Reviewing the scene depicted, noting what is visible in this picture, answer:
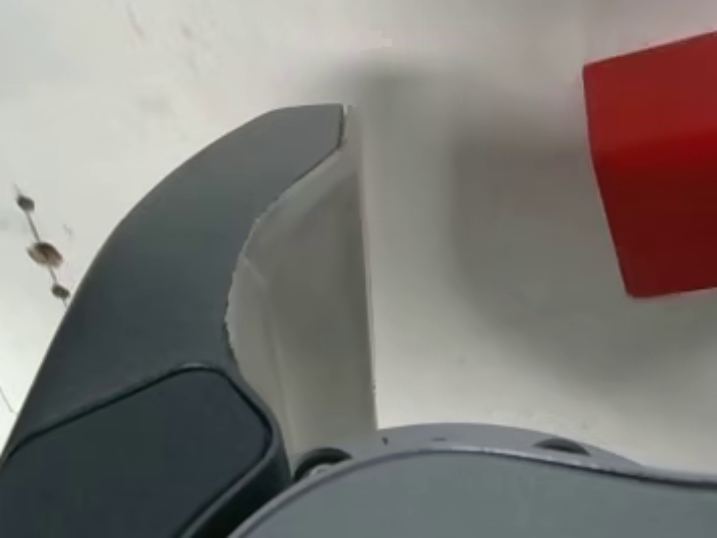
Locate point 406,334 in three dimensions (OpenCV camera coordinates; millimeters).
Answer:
(15, 20, 252)

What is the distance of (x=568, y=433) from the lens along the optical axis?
0.269 metres

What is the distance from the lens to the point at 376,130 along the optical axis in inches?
8.12

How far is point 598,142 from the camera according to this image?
0.519 ft

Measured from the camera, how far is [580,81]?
18.8cm

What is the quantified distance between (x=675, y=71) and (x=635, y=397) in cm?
11.9

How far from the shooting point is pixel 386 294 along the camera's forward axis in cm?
24.3

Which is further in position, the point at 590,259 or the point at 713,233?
the point at 590,259

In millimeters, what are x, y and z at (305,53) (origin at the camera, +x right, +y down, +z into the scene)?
(-13, -55, 196)

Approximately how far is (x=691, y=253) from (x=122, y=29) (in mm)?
149

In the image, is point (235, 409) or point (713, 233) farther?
point (713, 233)

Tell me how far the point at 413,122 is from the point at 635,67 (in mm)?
57

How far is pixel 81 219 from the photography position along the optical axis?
24.6cm

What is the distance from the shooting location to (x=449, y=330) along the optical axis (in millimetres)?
248

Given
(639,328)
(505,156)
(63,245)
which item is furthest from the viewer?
(63,245)

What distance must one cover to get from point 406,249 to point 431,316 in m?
0.026

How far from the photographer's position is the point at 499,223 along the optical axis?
219 millimetres

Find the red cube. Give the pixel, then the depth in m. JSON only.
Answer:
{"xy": [705, 158], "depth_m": 0.151}
